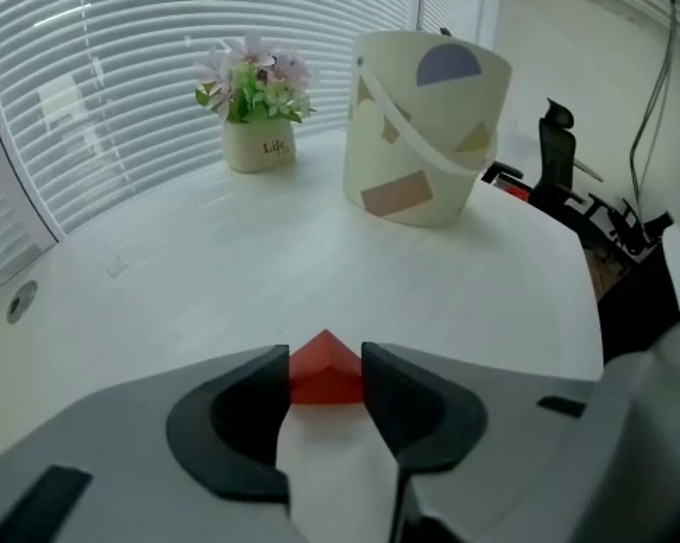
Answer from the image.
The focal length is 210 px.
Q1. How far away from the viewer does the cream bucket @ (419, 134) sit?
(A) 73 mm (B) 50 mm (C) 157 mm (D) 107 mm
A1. (C)

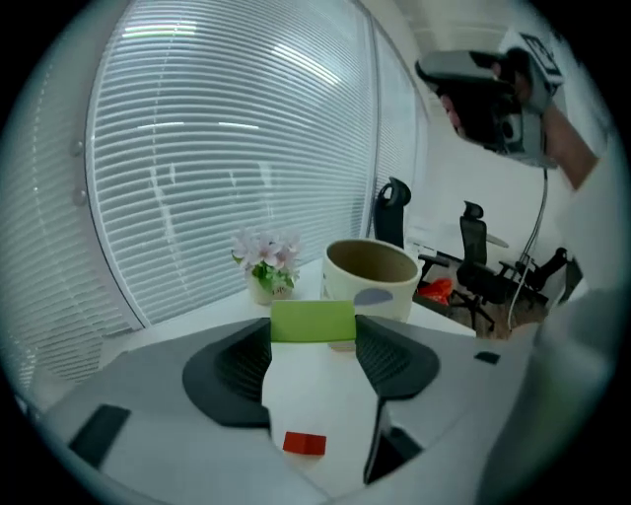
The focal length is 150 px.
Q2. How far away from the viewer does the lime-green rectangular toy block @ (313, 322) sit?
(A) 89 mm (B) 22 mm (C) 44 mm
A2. (A)

